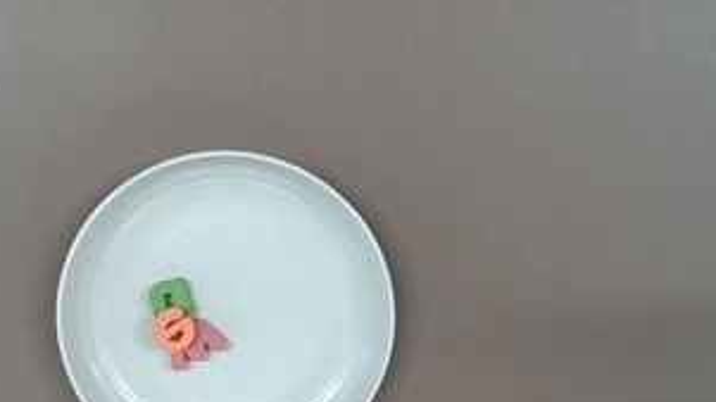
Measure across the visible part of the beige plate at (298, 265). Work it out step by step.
True size ≈ 20.0 cm
Opposite edges: (55, 316), (396, 316)
Apparent size = 396 - 55 = 341 px
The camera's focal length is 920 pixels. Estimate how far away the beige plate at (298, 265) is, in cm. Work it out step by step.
Distance = focal length · true size / apparent size = 920 · 20.0 / 341 = 54.0 cm
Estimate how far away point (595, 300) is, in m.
0.565
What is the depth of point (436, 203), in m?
0.552
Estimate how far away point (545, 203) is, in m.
0.553
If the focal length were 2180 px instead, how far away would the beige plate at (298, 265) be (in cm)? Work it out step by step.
Distance = focal length · true size / apparent size = 2180 · 20.0 / 341 = 127.9 cm
